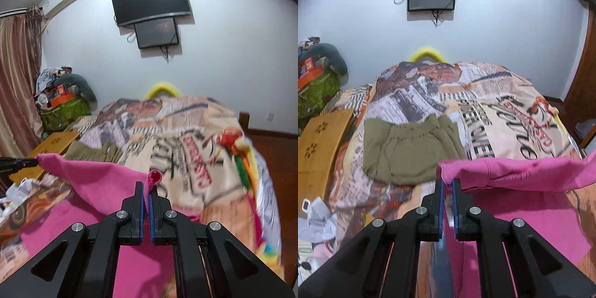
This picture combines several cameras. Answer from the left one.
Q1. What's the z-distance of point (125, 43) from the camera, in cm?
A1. 118.7

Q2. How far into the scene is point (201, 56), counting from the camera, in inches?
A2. 42.6

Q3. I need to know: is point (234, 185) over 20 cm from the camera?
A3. Yes.

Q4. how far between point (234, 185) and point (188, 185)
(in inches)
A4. 4.7

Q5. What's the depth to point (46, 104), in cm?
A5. 135.5

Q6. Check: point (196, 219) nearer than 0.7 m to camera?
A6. Yes.

